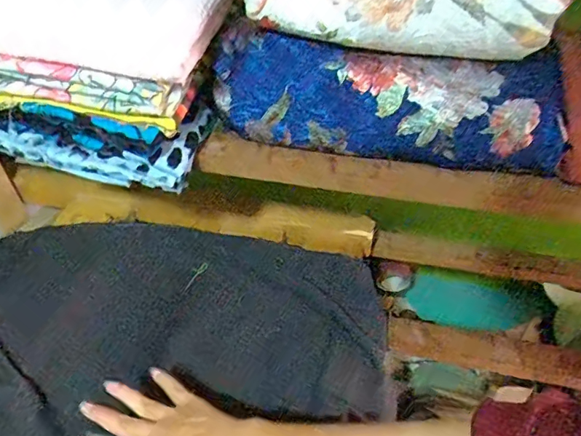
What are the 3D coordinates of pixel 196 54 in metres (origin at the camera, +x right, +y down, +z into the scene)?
(-0.077, -0.134, 0.389)

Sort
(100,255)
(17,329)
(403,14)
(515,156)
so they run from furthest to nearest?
(100,255) > (17,329) > (515,156) > (403,14)

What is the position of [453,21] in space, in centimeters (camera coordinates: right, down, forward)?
(11.8, -14.2, 34.6)

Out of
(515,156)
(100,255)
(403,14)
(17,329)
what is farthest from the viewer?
(100,255)

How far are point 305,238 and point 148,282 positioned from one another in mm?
221

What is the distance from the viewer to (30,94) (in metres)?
0.379

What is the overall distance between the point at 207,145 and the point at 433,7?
8.79 inches

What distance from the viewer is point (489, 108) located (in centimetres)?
36.8

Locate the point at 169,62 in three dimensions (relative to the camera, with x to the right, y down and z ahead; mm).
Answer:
(-93, -120, 365)

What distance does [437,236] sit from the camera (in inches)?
24.46

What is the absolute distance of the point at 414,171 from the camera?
0.422 m

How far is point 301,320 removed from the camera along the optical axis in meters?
0.555

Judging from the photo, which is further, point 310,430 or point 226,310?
point 226,310

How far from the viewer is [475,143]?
379mm

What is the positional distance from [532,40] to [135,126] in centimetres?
30.5

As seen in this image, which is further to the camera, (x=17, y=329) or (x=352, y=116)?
(x=17, y=329)

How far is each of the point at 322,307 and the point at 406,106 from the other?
270 mm

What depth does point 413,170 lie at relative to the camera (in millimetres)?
420

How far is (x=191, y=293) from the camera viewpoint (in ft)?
1.903

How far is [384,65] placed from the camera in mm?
378

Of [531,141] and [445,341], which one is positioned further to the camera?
[445,341]

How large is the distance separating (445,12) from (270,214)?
1.215 feet

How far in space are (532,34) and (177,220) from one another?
1.644 ft
